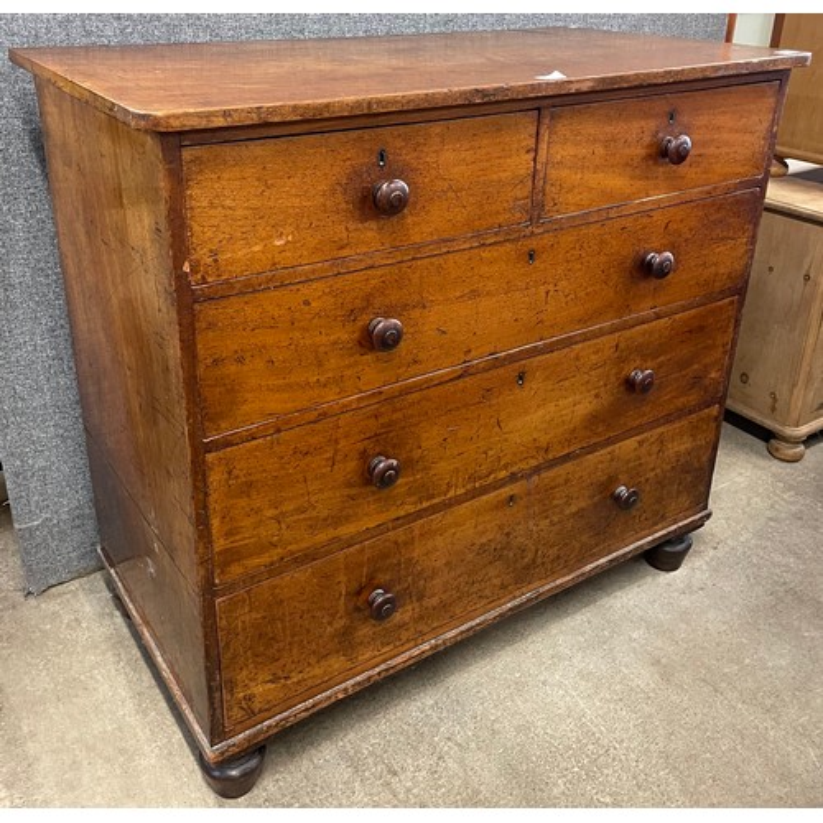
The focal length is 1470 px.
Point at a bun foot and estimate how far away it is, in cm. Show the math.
Pixel: (234, 774)
Edges: (208, 782), (262, 764)
Size in pixels = sqrt((262 - 208)^2 + (782 - 764)^2) = 57 px
Real size: about 9.2 cm
Distance from the camera = focal length * real size / size in pixels = 1470 * 9.2 / 57 = 237.3 cm
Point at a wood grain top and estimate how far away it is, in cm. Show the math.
Pixel: (371, 74)
Edges: (15, 61), (805, 55)
Size in pixels = sqrt((805 - 15)^2 + (61 - 55)^2) = 790 px
Real size: about 117.3 cm
Distance from the camera = focal length * real size / size in pixels = 1470 * 117.3 / 790 = 218.3 cm
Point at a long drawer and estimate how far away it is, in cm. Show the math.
Pixel: (456, 310)
Edges: (199, 374), (753, 231)
Size in pixels = sqrt((753 - 199)^2 + (374 - 231)^2) = 572 px
Real size: about 86.8 cm
Distance from the camera = focal length * real size / size in pixels = 1470 * 86.8 / 572 = 223.1 cm
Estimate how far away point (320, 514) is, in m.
2.25
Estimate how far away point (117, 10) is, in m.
2.43
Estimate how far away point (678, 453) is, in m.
2.79
